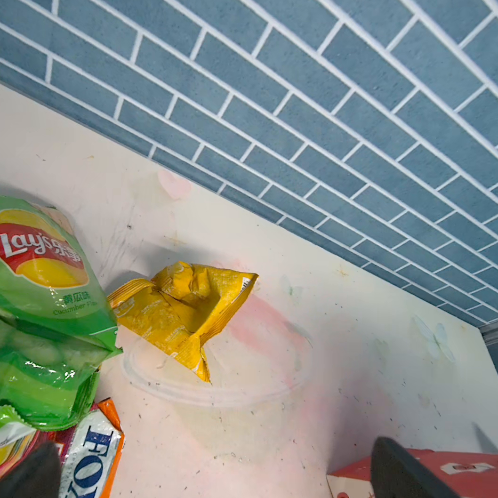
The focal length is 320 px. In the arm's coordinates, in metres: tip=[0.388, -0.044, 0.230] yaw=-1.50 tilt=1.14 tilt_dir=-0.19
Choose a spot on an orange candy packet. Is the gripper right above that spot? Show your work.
Orange candy packet: pixel (84, 466)
Where the gripper would land: (84, 484)
Error right in the picture ≈ -0.001 m
Error up in the picture ≈ 0.011 m
Picture right, in the arm's axes = (cos(yaw), sin(yaw)) = (cos(-1.50), sin(-1.50)) = (0.071, -0.997)
Picture up, in the arm's axes = (-sin(yaw), cos(yaw)) = (0.997, 0.071)
Move = error right × picture right + error up × picture up = -0.001 × (0.071, -0.997) + 0.011 × (0.997, 0.071) = (0.011, 0.002) m
Goal = tip + move = (0.388, -0.044) + (0.011, 0.002) = (0.399, -0.042) m
Length of the move = √(0.011² + 0.002²) = 0.011 m
Lined up (within 0.02 m)? 0.011 < 0.02, so yes
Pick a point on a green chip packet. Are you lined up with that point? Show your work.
Green chip packet: pixel (8, 313)
Where the gripper would land: (84, 484)
Error right in the picture ≈ -0.075 m
Error up in the picture ≈ 0.087 m
Picture right, in the arm's axes = (cos(yaw), sin(yaw)) = (cos(-1.50), sin(-1.50)) = (0.071, -0.997)
Picture up, in the arm's axes = (-sin(yaw), cos(yaw)) = (0.997, 0.071)
Move = error right × picture right + error up × picture up = -0.075 × (0.071, -0.997) + 0.087 × (0.997, 0.071) = (0.081, 0.081) m
Goal = tip + move = (0.388, -0.044) + (0.081, 0.081) = (0.469, 0.037) m
Length of the move = √(0.081² + 0.081²) = 0.115 m
Lined up (within 0.02 m)? 0.115 ≥ 0.02, so no
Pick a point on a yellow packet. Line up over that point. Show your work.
Yellow packet: pixel (185, 313)
Where the gripper would land: (84, 484)
Error right in the picture ≈ 0.064 m
Error up in the picture ≈ 0.133 m
Picture right, in the arm's axes = (cos(yaw), sin(yaw)) = (cos(-1.50), sin(-1.50)) = (0.071, -0.997)
Picture up, in the arm's axes = (-sin(yaw), cos(yaw)) = (0.997, 0.071)
Move = error right × picture right + error up × picture up = 0.064 × (0.071, -0.997) + 0.133 × (0.997, 0.071) = (0.137, -0.054) m
Goal = tip + move = (0.388, -0.044) + (0.137, -0.054) = (0.525, -0.098) m
Length of the move = √(0.137² + (-0.054)²) = 0.147 m
Lined up before the move (within 0.02 m)? 0.147 ≥ 0.02, so no
